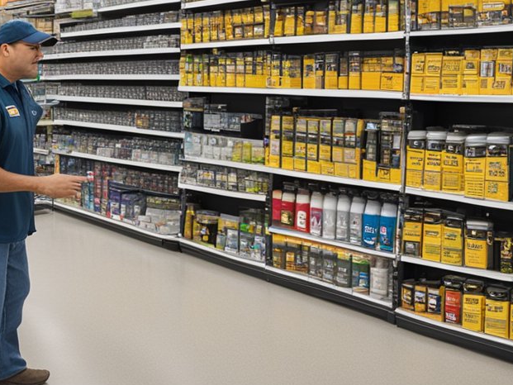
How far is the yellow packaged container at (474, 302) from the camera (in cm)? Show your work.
Endpoints: (474, 280), (472, 331)
Physical size ≈ 31.5 cm
Size in the image = sqrt((474 - 472)^2 + (331 - 280)^2) = 51 px
Focal length ≈ 590 px
Depth = focal length * physical size / size in the image = 590 * 31.5 / 51 = 364.4 cm
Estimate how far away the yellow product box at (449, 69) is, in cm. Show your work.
Endpoints: (453, 50), (449, 94)
Physical size ≈ 28.8 cm
Size in the image = sqrt((453 - 449)^2 + (94 - 50)^2) = 44 px
Depth = focal length * physical size / size in the image = 590 * 28.8 / 44 = 386.2 cm
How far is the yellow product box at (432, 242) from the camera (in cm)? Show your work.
Endpoints: (432, 223), (431, 261)
Physical size ≈ 24.6 cm
Size in the image = sqrt((432 - 431)^2 + (261 - 223)^2) = 38 px
Depth = focal length * physical size / size in the image = 590 * 24.6 / 38 = 381.9 cm
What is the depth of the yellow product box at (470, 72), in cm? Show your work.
Endpoints: (471, 49), (470, 95)
Physical size ≈ 28.9 cm
Size in the image = sqrt((471 - 470)^2 + (95 - 49)^2) = 46 px
Depth = focal length * physical size / size in the image = 590 * 28.9 / 46 = 370.7 cm
